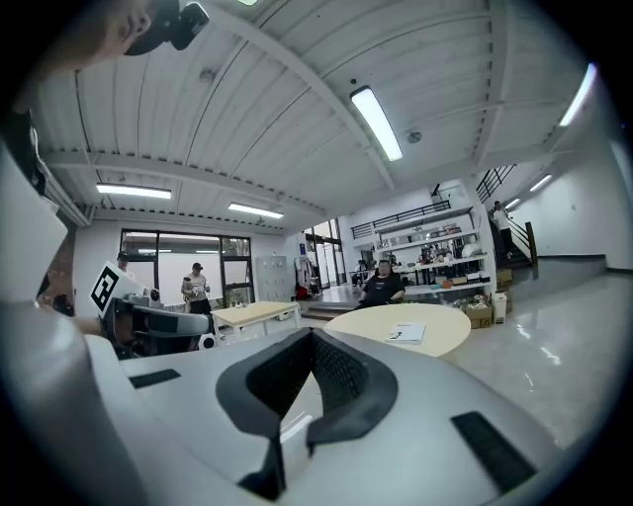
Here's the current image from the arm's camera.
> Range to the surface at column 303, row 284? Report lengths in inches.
199.6
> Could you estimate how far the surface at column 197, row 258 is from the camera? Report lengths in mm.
3261
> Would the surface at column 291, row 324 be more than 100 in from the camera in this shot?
Yes
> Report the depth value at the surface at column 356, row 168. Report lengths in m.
2.303
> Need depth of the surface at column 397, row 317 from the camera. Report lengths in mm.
973
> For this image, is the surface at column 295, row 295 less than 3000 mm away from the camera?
No
